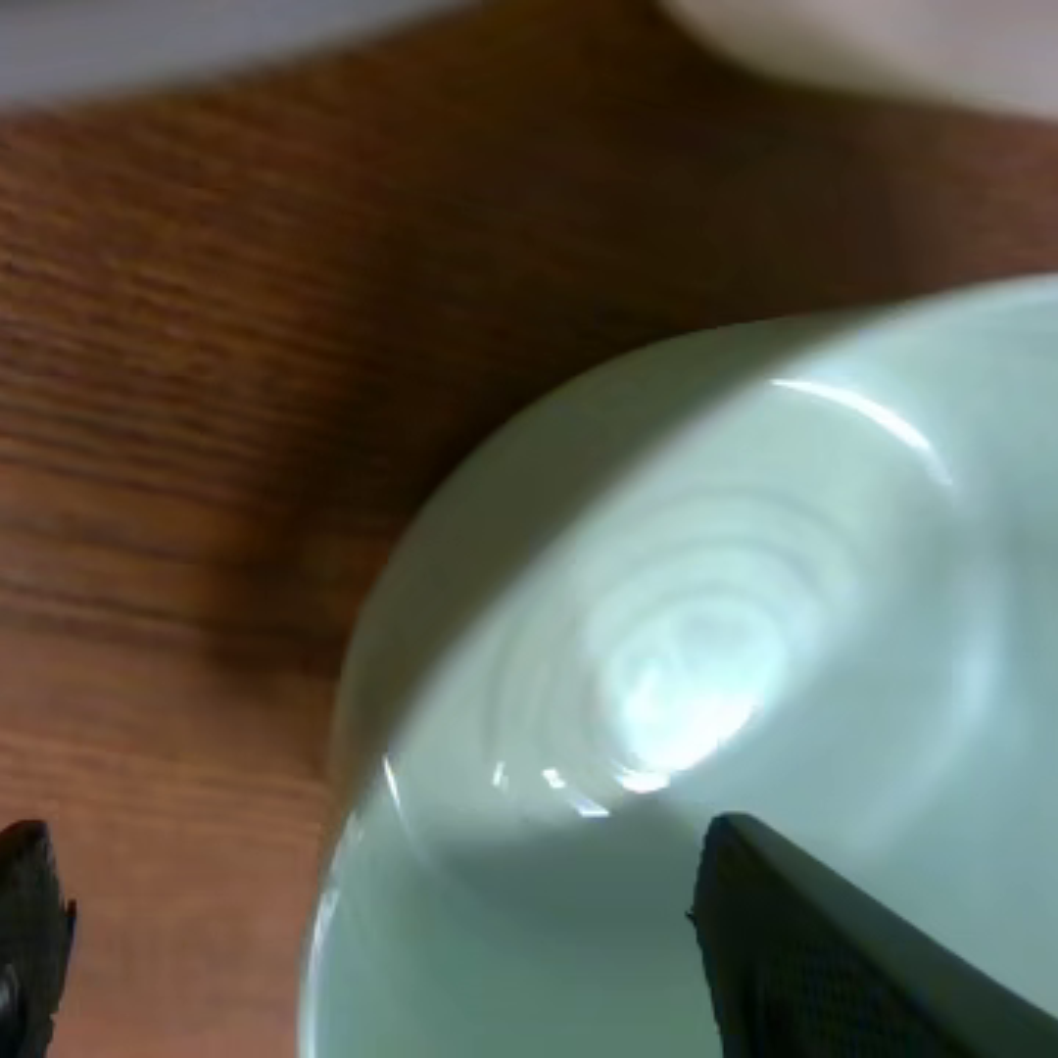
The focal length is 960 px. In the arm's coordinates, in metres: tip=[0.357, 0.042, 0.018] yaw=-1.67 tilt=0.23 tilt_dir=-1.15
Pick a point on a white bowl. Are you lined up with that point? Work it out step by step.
White bowl: pixel (889, 601)
Going straight down, the gripper lands at: (340, 722)
Offset right in the picture ≈ 0.075 m
Offset up in the picture ≈ 0.012 m
Picture right, in the arm's axes = (cos(yaw), sin(yaw)) = (cos(-1.67), sin(-1.67)) = (-0.099, -0.995)
Picture up, in the arm's axes = (-sin(yaw), cos(yaw)) = (0.995, -0.099)
Move = offset right × picture right + offset up × picture up = 0.075 × (-0.099, -0.995) + 0.012 × (0.995, -0.099) = (0.005, -0.076) m
New position = tip + move = (0.357, 0.042) + (0.005, -0.076) = (0.362, -0.034) m
Length of the move = √(0.005² + (-0.076)²) = 0.076 m
Lined up (within 0.02 m)? 0.076 ≥ 0.02, so no
